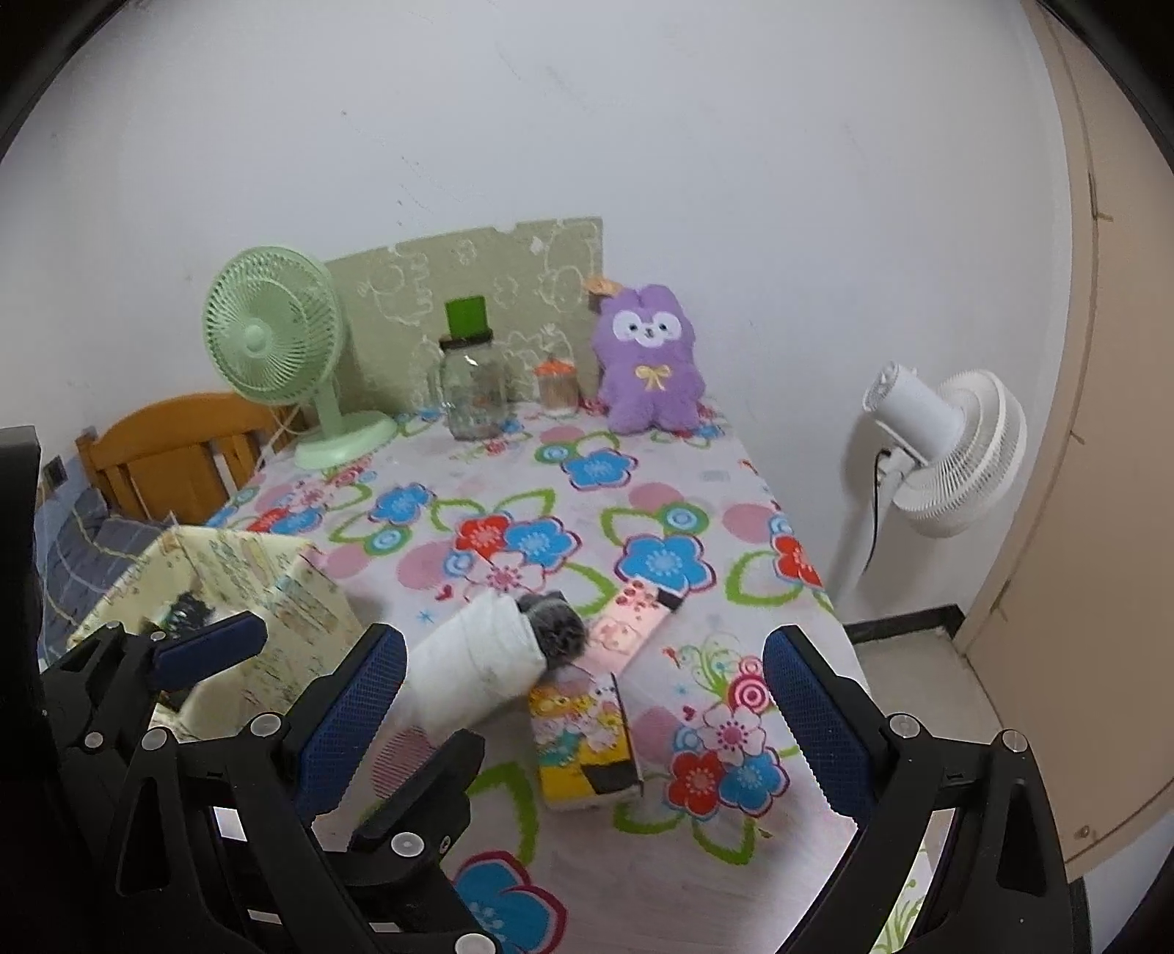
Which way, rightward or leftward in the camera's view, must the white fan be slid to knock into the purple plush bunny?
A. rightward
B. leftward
B
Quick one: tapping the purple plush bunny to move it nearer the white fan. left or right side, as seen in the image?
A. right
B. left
B
